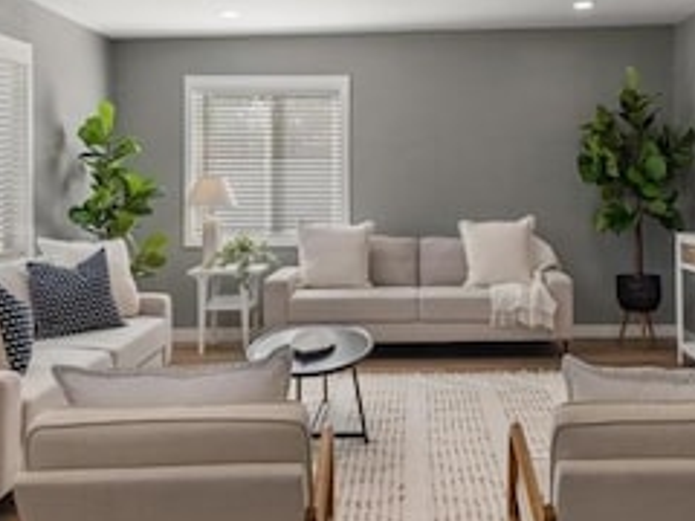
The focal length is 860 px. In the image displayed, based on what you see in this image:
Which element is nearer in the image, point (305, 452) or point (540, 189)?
point (305, 452)

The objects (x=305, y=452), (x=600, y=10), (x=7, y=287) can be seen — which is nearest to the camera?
(x=305, y=452)

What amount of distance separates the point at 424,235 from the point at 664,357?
221 centimetres

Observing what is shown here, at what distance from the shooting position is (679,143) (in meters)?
6.47

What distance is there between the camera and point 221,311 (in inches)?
293

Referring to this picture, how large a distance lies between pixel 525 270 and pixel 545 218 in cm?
80

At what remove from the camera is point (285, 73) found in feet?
24.2

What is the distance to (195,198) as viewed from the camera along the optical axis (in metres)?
6.95

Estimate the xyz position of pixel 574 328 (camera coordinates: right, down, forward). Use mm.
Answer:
(1925, 551, 7145)

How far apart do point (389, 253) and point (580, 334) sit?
68.3 inches

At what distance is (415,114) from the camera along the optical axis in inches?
285

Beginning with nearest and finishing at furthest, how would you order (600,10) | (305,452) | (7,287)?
1. (305,452)
2. (7,287)
3. (600,10)

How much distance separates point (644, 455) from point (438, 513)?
172cm

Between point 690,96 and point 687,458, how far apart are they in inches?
207

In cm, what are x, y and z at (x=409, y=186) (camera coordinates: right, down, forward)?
(56, -65, 734)

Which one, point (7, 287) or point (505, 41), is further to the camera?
point (505, 41)

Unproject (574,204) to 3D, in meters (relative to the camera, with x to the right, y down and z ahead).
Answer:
(1.94, -0.49, 7.12)

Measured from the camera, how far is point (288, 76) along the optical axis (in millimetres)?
7365

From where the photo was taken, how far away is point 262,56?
7363 mm

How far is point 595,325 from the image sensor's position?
7199mm

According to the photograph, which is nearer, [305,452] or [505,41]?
[305,452]

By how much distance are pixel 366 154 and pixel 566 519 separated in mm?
5589

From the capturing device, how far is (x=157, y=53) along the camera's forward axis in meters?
7.46
